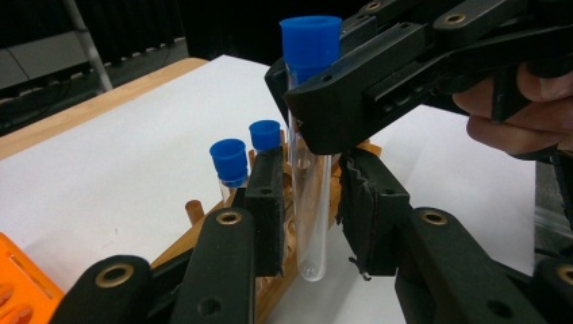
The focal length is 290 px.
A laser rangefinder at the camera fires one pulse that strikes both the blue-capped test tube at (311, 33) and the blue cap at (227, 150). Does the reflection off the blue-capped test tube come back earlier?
yes

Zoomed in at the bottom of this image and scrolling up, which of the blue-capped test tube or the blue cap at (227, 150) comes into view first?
the blue cap

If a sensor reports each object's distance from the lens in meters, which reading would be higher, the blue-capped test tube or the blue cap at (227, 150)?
the blue cap

